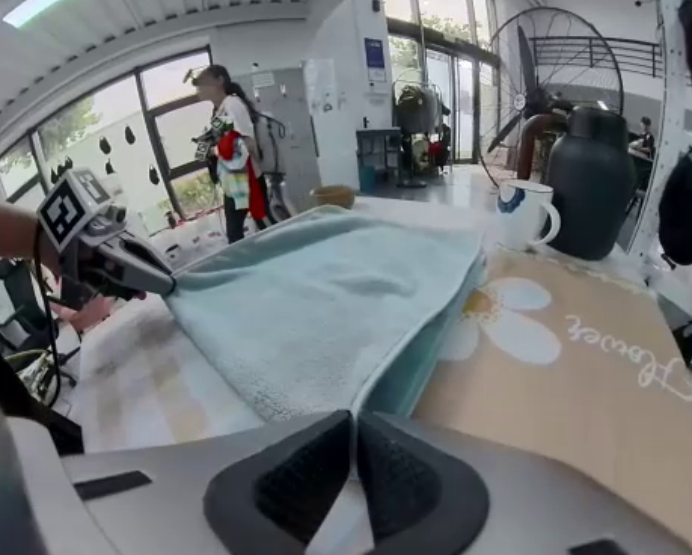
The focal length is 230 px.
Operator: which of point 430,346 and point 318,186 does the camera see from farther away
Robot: point 318,186
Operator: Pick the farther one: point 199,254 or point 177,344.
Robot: point 199,254
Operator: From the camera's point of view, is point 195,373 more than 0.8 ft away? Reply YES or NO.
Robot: NO
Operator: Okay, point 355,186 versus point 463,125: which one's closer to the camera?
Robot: point 355,186
